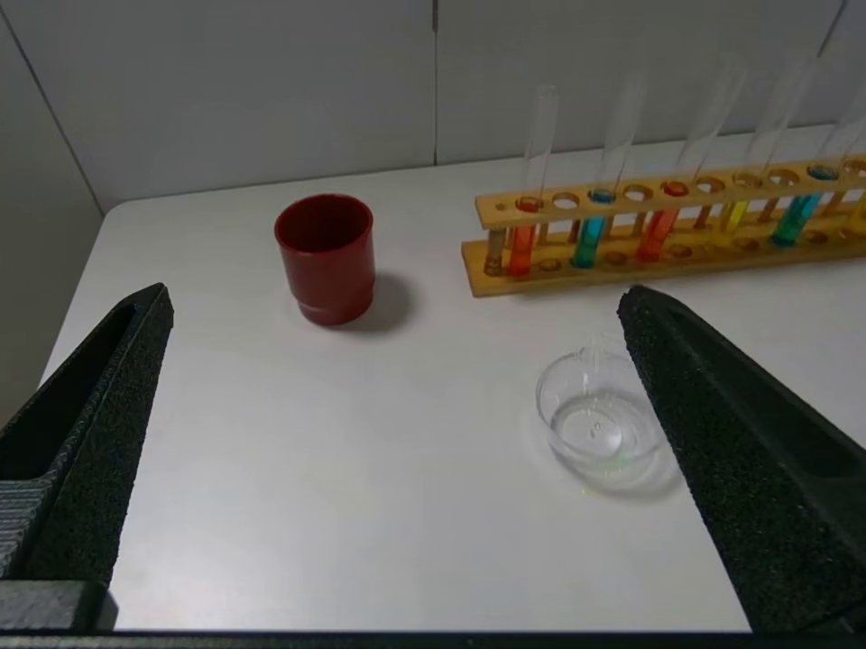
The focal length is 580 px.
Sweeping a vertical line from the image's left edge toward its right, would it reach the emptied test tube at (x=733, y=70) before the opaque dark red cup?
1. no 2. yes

1

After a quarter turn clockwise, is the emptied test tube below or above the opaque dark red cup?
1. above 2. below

2

